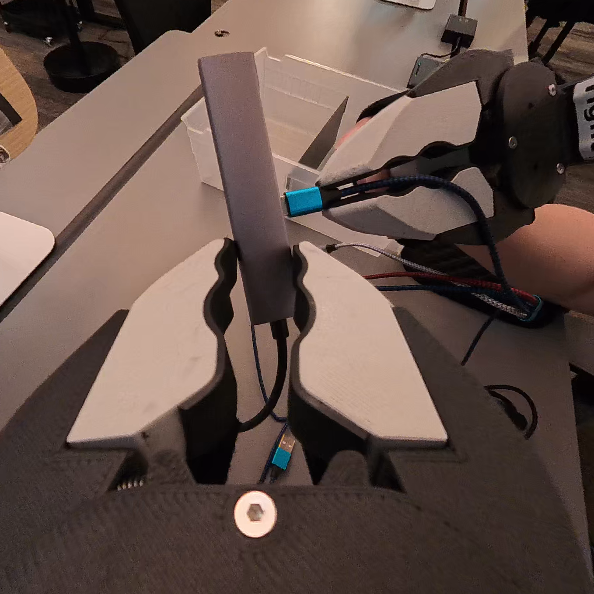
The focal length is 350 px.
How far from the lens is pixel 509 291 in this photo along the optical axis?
209 millimetres

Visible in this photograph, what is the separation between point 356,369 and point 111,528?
2.02 inches

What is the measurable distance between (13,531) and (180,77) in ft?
2.385

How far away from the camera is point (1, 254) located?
37.7 centimetres

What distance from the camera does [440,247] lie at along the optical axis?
457mm

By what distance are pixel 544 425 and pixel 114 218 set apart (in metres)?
0.527

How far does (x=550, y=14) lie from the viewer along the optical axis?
161.1cm

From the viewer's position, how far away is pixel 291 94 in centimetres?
52.3

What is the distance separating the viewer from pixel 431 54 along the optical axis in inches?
31.82

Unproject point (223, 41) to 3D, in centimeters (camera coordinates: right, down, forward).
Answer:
(-16.6, -57.9, 73.7)

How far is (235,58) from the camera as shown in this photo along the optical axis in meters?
0.123

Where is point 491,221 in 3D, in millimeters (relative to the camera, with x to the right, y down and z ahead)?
(97, -40, 184)

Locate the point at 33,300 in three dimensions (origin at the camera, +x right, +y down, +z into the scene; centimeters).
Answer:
(-28.6, 0.3, 36.0)

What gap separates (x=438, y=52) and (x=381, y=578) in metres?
1.038

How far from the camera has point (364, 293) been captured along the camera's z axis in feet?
0.331

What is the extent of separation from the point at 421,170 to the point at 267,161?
0.096 metres

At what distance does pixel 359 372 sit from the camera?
0.079 metres

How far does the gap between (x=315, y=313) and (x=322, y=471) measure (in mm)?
277
